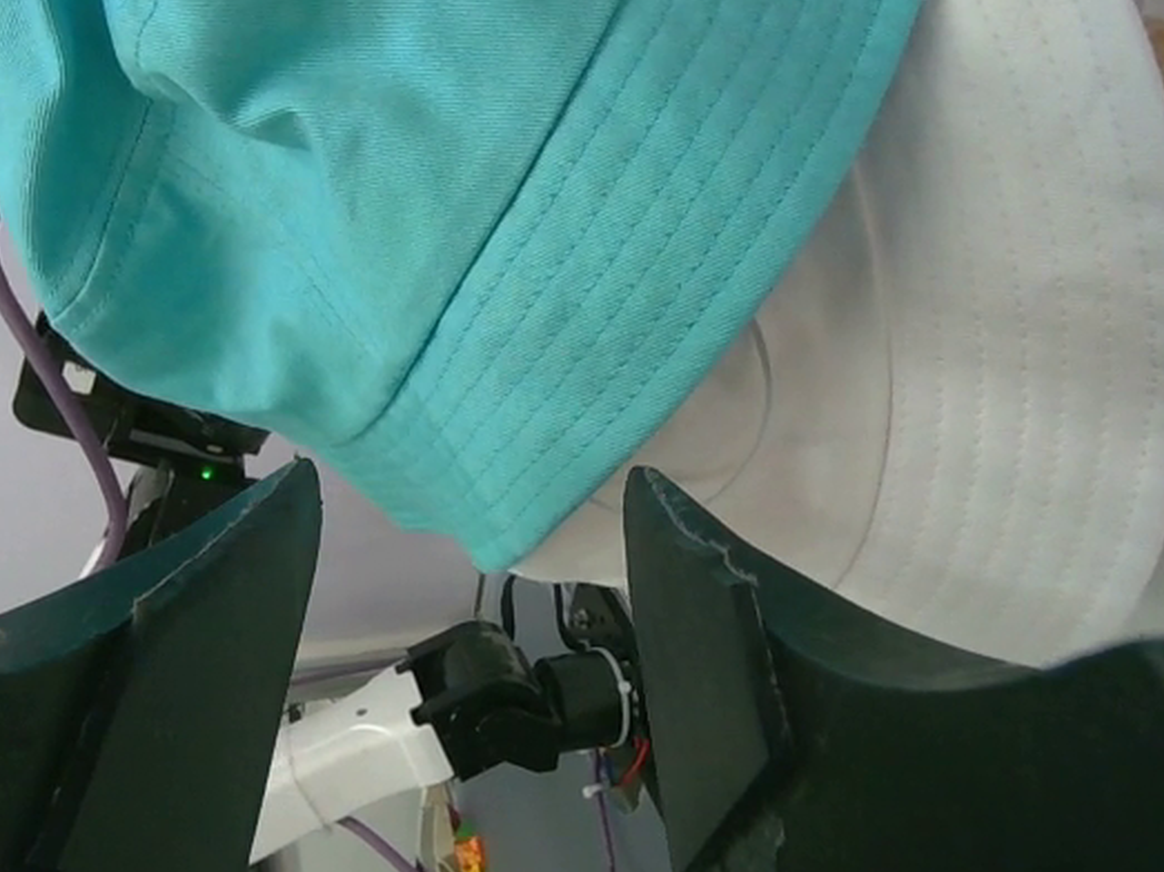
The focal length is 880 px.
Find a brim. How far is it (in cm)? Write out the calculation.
Pixel: (702, 145)
Edge pixels: (562, 116), (797, 252)
Apparent span = sqrt((797 - 562)^2 + (252 - 116)^2) = 272 px
Physical span ≈ 4.7 cm
Distance from the camera = focal length * physical span / apparent span = 880 * 4.7 / 272 = 15.2 cm
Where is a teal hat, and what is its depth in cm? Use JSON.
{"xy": [406, 156], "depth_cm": 16.0}
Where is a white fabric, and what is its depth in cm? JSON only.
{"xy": [944, 423], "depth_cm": 18.1}
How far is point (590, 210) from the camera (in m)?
0.154
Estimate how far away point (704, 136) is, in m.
0.149
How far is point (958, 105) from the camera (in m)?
0.159
